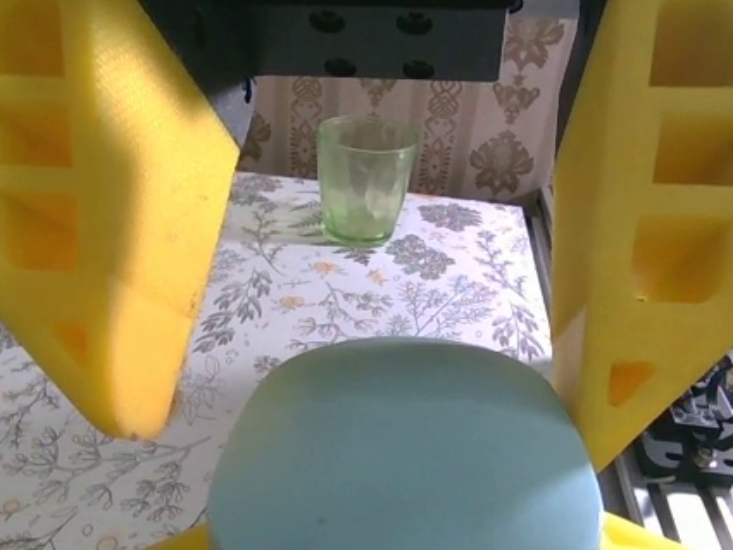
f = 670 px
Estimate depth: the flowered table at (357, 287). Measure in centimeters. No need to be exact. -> I'd say 52 cm.
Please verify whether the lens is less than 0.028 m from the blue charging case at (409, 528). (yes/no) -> No.
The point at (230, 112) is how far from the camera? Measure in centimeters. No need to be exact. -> 13 cm, roughly.
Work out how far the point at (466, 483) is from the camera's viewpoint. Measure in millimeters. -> About 63 mm from the camera.
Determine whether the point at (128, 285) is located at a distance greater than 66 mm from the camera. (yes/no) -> Yes.
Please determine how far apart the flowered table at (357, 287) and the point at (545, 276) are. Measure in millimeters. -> They're about 175 mm apart.
